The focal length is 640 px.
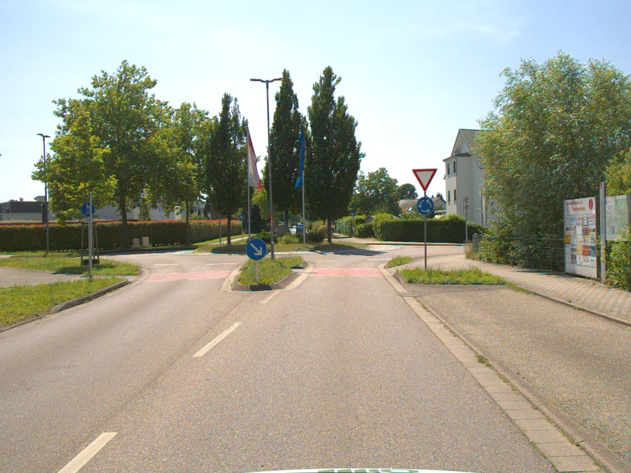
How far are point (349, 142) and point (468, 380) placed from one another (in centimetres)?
3731

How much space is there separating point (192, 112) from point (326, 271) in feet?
124

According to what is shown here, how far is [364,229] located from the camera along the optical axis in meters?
72.5

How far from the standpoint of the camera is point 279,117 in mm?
49316

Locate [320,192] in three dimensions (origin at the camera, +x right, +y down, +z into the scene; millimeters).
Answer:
(350, -2776, 42280)

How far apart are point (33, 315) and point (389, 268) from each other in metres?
15.4

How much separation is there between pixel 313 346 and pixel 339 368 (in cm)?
153

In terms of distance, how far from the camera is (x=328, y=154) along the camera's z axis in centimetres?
4169

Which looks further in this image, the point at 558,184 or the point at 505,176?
the point at 505,176

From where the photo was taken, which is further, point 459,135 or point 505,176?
point 459,135

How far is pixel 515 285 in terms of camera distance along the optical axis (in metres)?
16.2

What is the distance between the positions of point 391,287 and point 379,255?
1722 centimetres

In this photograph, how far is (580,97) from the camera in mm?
20190

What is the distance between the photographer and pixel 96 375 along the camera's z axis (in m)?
7.11

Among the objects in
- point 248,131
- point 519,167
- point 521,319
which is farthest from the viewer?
point 248,131

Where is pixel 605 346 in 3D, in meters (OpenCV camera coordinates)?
(3.75, 1.36, 8.14)

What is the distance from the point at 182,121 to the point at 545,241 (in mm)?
43942

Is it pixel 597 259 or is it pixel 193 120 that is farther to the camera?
pixel 193 120

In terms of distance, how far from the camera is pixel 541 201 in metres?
21.2

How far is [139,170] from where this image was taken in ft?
161

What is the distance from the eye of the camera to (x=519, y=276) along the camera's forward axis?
18.0 metres

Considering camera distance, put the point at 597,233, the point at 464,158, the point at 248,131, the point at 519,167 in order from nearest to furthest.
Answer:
the point at 597,233
the point at 519,167
the point at 248,131
the point at 464,158

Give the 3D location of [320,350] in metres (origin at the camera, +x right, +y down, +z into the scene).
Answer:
(0.06, 1.41, 8.27)
